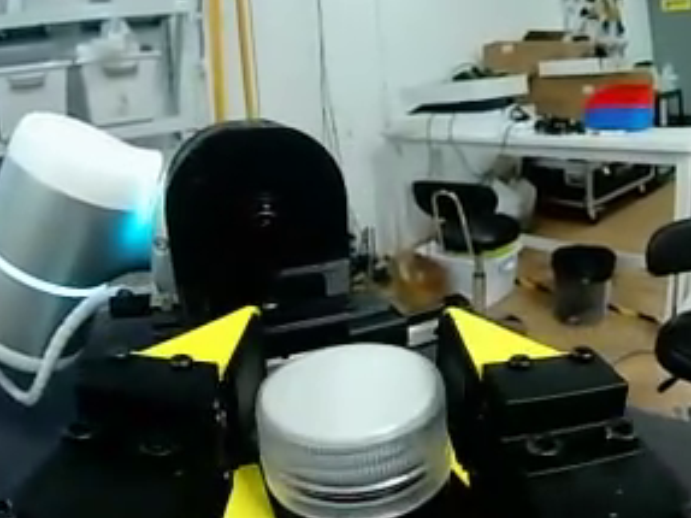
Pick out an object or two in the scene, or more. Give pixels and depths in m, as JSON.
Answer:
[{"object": "cap", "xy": [352, 432], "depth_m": 0.091}]

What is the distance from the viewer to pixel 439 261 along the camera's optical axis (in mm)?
2089

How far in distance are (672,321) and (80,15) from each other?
6.298ft

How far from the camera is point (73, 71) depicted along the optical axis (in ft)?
4.328

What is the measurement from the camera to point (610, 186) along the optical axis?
2.750 metres

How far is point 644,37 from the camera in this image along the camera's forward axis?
3.872m

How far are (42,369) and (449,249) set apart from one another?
154.1cm

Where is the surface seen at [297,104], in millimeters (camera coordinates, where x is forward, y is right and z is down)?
(2246, -225, -702)

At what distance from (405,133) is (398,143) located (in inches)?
6.90

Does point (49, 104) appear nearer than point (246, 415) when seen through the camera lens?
No

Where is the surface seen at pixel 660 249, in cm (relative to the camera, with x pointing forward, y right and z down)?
(106.0, 75.5, 1.3)

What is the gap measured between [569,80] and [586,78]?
0.324 ft

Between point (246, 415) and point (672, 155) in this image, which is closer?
point (246, 415)

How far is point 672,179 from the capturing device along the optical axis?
317.8 cm

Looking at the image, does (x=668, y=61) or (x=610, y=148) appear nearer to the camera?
(x=610, y=148)

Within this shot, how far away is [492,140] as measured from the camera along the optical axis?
6.001ft

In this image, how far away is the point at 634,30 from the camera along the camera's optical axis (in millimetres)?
3752

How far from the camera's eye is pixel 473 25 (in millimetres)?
2704
